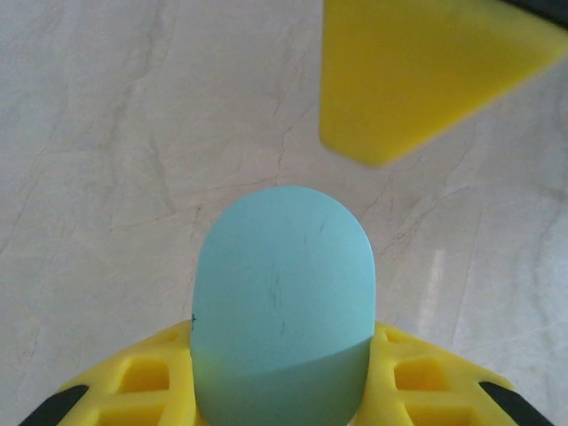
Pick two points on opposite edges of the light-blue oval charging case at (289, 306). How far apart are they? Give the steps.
Real size ≈ 3.9 cm
Edges: (193, 306), (374, 306)
Apparent size = 374 − 193 = 181 px
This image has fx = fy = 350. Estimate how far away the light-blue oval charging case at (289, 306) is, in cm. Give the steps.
Depth = focal length × real size / apparent size = 350 × 3.9 / 181 = 7.5 cm
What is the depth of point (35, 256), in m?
0.22
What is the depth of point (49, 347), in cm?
20.3
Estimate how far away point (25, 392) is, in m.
0.20
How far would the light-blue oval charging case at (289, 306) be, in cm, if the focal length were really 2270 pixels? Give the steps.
Depth = focal length × real size / apparent size = 2270 × 3.9 / 181 = 48.9 cm
